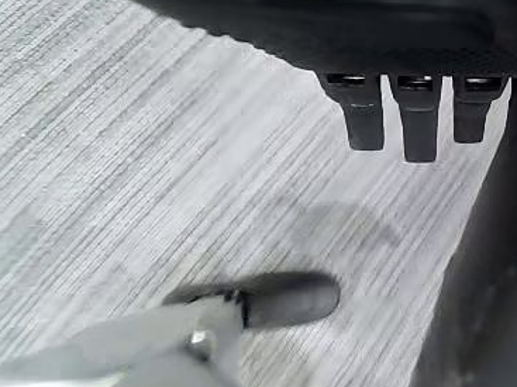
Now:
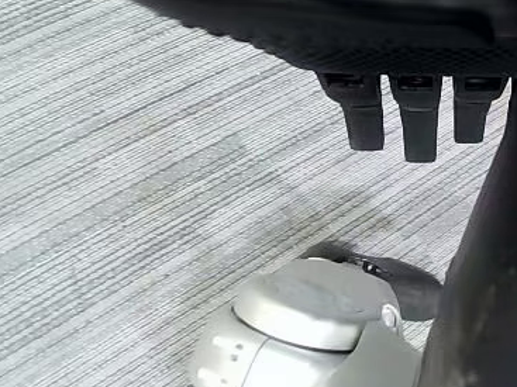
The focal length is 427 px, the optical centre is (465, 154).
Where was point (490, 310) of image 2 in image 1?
on the gripper
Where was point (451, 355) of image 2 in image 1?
on the gripper
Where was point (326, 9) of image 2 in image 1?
on the gripper
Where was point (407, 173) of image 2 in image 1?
[257, 196]
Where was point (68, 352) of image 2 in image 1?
out of view
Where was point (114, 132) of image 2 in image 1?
out of view
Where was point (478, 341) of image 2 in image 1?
on the gripper
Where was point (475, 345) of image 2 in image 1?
on the gripper
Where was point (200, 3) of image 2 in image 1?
on the gripper
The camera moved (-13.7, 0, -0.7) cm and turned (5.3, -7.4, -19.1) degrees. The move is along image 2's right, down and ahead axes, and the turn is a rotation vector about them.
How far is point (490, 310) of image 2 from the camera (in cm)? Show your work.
Match in image 1: it moves with the camera, so can't triangulate
Depth by eye ~ 9.7 cm
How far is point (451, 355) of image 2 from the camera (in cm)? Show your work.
Match in image 1: it moves with the camera, so can't triangulate
Depth by eye ~ 11.3 cm
